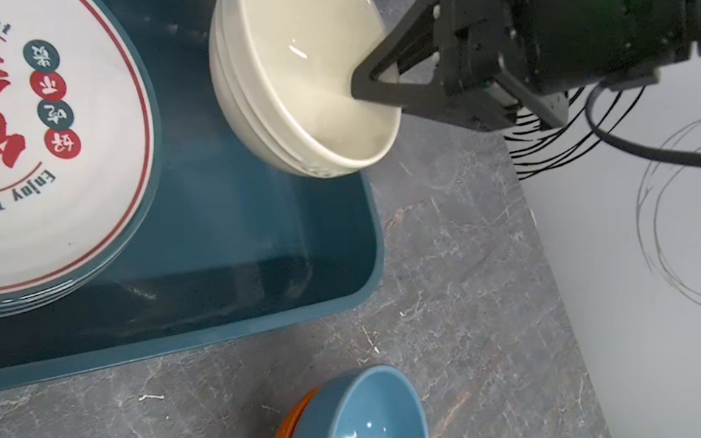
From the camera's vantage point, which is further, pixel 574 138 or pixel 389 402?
pixel 574 138

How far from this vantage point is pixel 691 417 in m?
0.61

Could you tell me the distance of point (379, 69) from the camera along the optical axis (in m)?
0.30

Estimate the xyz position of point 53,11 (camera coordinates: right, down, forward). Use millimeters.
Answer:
(-168, -108, 276)

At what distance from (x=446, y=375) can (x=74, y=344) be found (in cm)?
32.2

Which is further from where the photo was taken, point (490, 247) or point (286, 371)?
point (490, 247)

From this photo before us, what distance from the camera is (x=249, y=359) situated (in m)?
0.32

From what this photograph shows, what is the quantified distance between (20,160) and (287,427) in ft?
0.64

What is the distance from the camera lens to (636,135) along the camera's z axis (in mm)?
656

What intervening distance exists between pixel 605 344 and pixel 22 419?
0.66 meters

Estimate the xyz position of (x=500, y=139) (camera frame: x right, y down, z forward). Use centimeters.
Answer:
(18.0, -8.5, 68.2)

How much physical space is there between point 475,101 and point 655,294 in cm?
50.2

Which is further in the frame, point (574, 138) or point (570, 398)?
point (574, 138)

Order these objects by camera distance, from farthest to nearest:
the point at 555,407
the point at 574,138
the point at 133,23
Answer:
the point at 574,138, the point at 555,407, the point at 133,23

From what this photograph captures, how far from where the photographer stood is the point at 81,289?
26.0cm

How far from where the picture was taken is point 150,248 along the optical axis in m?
0.30

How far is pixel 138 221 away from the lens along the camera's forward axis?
250 mm

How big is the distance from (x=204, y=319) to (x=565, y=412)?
44.1cm

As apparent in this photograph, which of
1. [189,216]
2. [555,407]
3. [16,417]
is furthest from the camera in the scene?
[555,407]

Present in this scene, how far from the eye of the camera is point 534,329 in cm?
58.0

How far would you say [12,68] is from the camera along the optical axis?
257mm

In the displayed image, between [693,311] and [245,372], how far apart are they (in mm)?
538

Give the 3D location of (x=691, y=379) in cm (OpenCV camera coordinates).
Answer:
(38.2, 17.8, 61.2)
